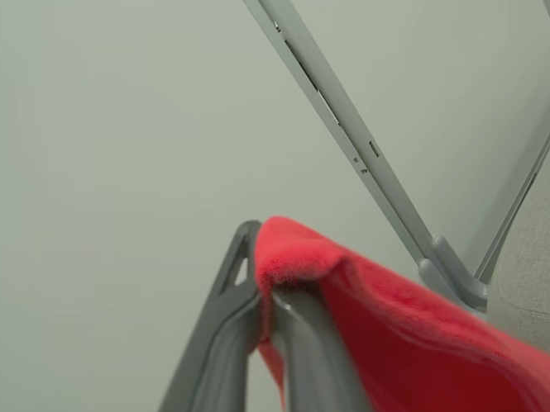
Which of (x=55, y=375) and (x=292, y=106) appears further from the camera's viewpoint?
(x=292, y=106)

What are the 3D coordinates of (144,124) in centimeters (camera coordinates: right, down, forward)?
(-17.2, -10.9, 52.4)

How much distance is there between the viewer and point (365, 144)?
0.782 metres

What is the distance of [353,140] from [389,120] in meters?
0.103

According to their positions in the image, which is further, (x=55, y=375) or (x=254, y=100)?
(x=254, y=100)

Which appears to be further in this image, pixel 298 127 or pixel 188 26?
pixel 298 127

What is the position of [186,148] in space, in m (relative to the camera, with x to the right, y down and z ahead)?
(-0.123, -0.082, 0.560)

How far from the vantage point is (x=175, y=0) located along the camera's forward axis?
1.848ft

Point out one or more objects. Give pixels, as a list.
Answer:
- red fabric (469, 389)

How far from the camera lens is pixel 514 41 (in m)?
1.145

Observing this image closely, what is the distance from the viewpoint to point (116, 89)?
1.648 ft

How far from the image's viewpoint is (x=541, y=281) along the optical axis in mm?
503

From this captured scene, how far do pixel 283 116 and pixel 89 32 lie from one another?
31.1cm

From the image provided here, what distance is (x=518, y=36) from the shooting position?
1.159 metres

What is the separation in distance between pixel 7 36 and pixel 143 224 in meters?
0.265

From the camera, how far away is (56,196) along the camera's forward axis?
453mm

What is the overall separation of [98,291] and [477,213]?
2.803 ft

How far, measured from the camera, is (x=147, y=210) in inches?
20.45
